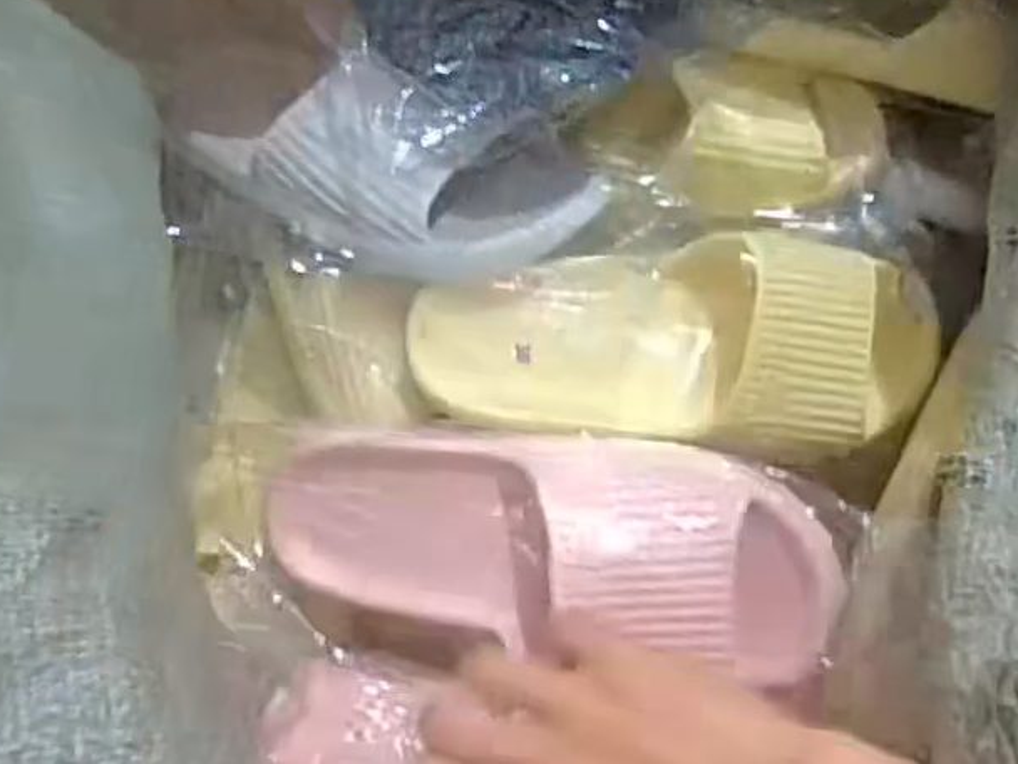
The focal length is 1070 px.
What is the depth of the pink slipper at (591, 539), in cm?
46.8
